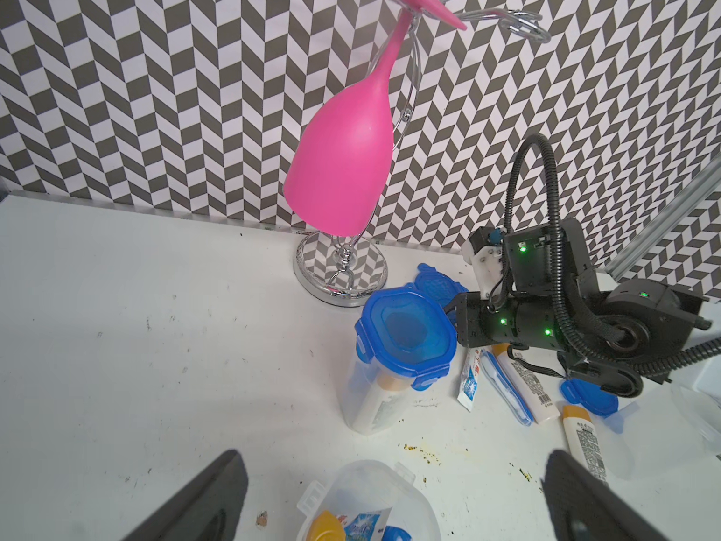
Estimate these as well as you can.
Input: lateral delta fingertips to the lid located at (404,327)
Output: 2 cm right
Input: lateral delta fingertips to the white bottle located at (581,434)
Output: 26 cm right
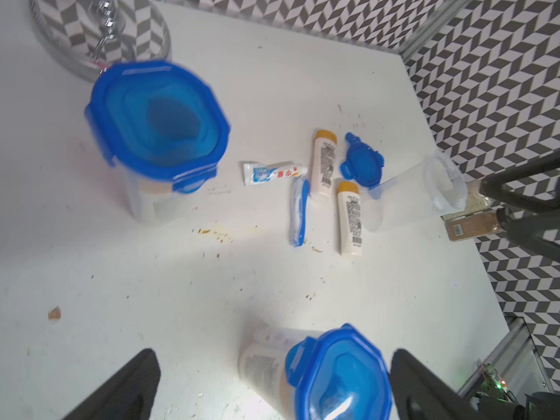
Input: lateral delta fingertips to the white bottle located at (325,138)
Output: 11 cm right
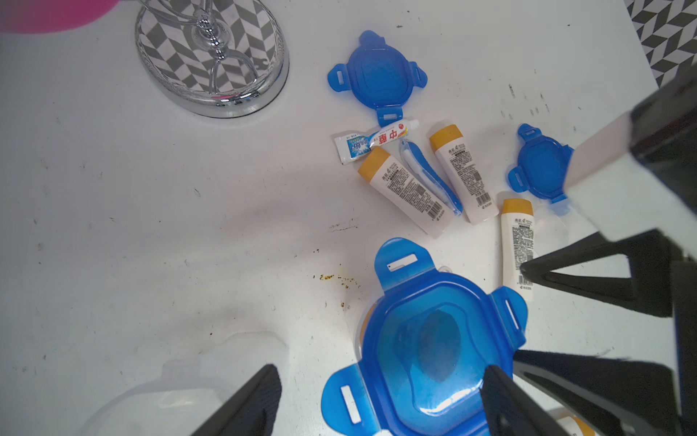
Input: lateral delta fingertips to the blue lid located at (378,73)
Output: 1 cm right
